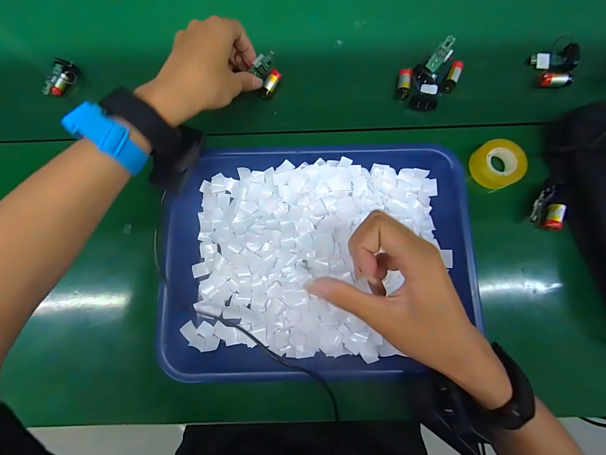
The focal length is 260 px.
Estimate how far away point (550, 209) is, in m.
0.307
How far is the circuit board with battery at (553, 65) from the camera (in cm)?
34.8
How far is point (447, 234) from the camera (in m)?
0.281
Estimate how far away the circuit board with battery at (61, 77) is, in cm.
35.2
